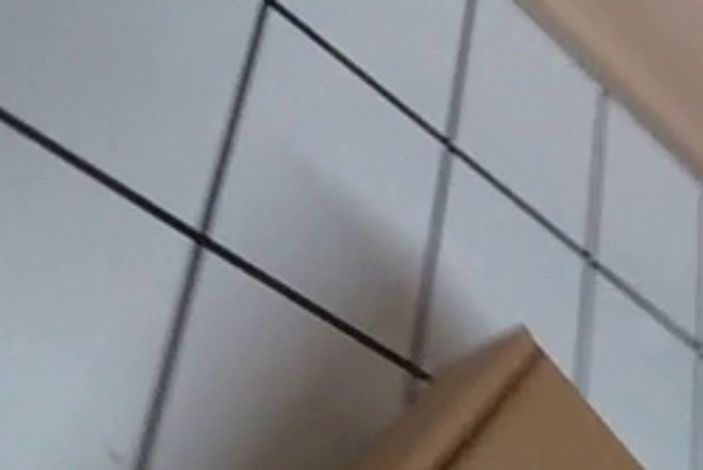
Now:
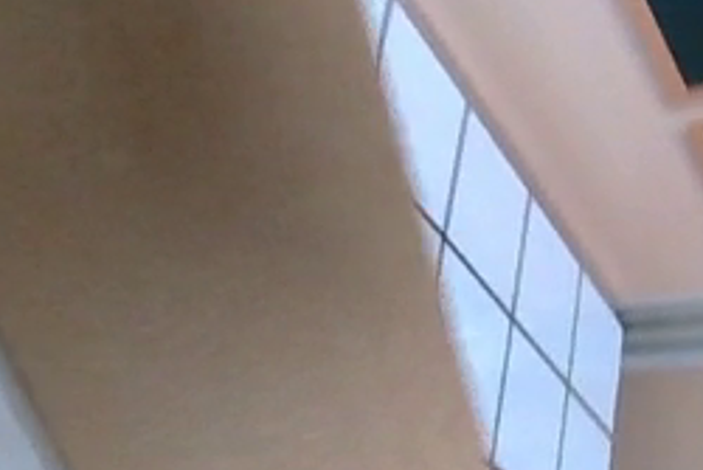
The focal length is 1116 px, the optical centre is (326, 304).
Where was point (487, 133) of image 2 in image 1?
out of view
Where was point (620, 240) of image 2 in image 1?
out of view
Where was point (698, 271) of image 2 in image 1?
out of view
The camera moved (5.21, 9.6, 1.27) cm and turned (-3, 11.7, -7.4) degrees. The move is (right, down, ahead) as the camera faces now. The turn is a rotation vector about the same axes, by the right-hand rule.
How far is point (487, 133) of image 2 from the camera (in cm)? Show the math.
In image 1: out of view, so can't triangulate
Estimated depth: about 71.2 cm
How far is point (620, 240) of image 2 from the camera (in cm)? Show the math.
In image 1: out of view, so can't triangulate
Estimated depth: about 86.5 cm
